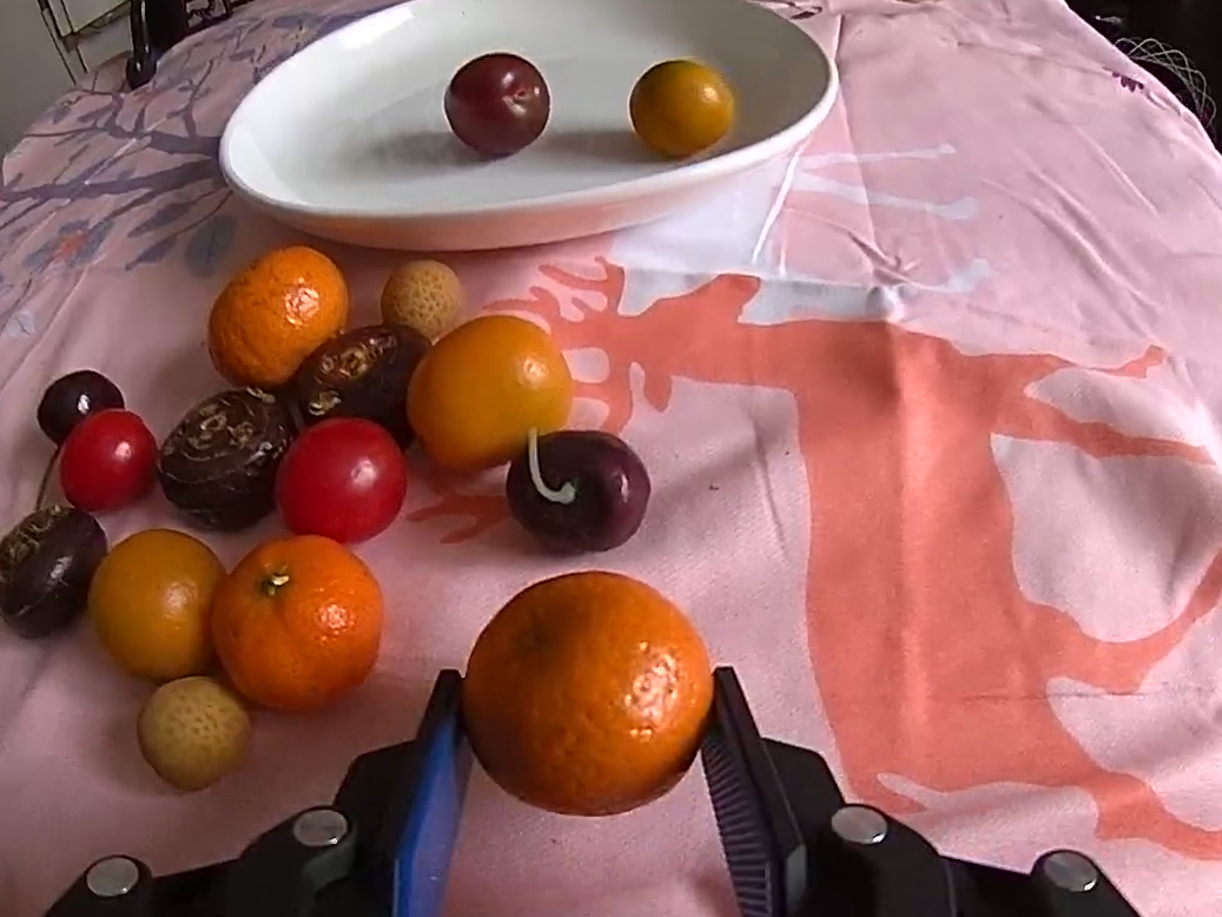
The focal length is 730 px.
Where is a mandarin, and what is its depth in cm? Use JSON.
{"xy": [588, 691], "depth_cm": 10.0}
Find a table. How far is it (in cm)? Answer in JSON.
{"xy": [1133, 328], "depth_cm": 19.2}
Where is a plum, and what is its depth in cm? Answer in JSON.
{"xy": [496, 101], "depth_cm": 23.9}
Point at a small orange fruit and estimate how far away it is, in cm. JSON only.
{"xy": [681, 109], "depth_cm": 22.9}
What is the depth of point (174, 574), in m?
0.140
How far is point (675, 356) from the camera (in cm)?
20.0
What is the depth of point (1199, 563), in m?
0.143
